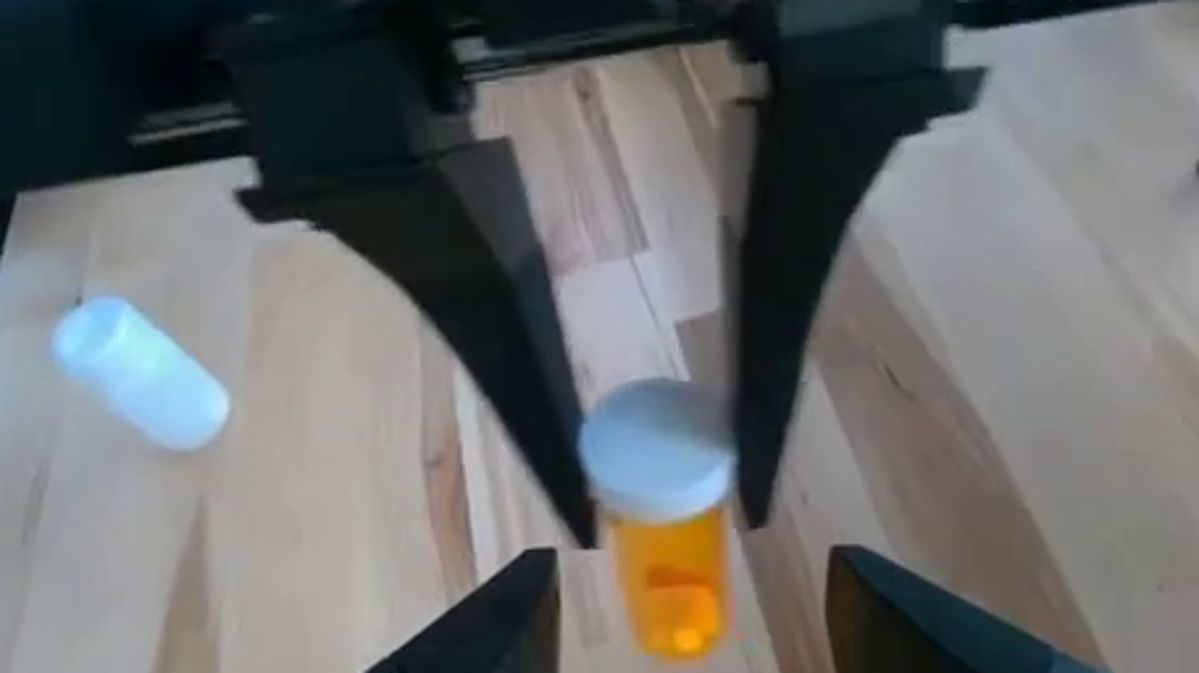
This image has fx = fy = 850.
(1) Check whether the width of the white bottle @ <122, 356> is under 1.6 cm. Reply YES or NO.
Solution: NO
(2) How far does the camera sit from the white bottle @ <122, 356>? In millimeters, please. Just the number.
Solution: 296
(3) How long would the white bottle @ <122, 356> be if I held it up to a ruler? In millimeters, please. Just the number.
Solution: 67
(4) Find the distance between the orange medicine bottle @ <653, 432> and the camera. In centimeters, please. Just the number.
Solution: 13
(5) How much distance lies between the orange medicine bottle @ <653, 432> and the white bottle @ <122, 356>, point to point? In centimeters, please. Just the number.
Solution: 25
